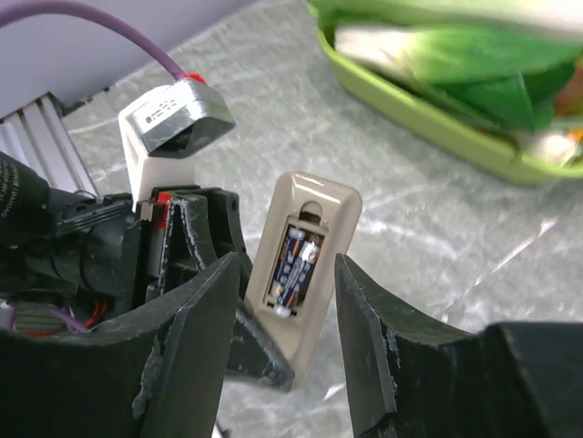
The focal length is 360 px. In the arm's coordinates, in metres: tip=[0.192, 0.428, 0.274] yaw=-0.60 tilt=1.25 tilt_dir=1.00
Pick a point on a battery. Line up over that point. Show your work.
Battery: at (302, 266)
Spot straight below the gripper: (298, 285)
Error right in the image ≈ 0.003 m
Error up in the image ≈ 0.009 m
Image right, in the arm's axes = (cos(yaw), sin(yaw)) = (cos(-0.60), sin(-0.60)) = (0.825, -0.565)
Image up, in the arm's axes = (-sin(yaw), cos(yaw)) = (0.565, 0.825)
Move = error right * image right + error up * image up = 0.003 * (0.825, -0.565) + 0.009 * (0.565, 0.825) = (0.008, 0.006) m
Target = tip + move = (0.192, 0.428) + (0.008, 0.006) = (0.200, 0.434) m
Distance to move = sqrt(0.008^2 + 0.006^2) = 0.010 m
Lined up before moving (within 0.02 m)? 0.010 < 0.02, so yes
